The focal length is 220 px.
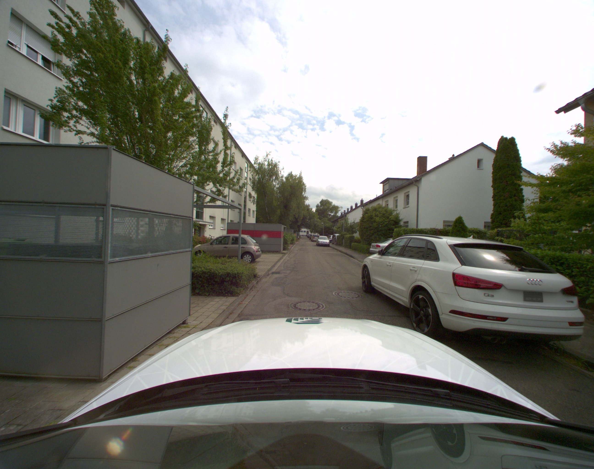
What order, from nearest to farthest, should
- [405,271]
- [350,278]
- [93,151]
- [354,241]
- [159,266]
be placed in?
[93,151] < [159,266] < [405,271] < [350,278] < [354,241]

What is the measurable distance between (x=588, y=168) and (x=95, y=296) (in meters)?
8.63

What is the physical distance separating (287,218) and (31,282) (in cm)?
3211

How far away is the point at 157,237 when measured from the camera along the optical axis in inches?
113

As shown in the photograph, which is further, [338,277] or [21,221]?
[338,277]

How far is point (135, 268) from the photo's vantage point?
8.16ft

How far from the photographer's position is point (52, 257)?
7.14ft

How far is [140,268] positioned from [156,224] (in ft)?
1.89

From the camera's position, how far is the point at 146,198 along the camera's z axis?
2.61 metres

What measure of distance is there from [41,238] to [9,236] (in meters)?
0.32

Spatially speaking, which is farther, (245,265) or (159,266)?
(245,265)

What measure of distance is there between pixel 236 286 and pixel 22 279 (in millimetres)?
3621

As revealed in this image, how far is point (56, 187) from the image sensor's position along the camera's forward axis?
2193mm

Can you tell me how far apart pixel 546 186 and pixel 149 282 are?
27.4ft

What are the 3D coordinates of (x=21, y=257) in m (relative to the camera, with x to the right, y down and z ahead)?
(-2.73, 0.24, 2.17)

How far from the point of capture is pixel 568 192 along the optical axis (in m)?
4.58

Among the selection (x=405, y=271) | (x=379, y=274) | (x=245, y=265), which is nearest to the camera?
(x=405, y=271)

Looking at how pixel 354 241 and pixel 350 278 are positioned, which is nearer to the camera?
pixel 350 278

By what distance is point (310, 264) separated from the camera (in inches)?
436

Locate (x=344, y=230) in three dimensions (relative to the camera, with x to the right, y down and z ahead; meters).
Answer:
(6.19, -0.38, 31.78)

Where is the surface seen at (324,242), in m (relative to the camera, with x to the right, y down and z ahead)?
(3.11, 1.21, 30.14)

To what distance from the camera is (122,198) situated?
228 cm

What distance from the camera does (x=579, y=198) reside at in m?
3.99
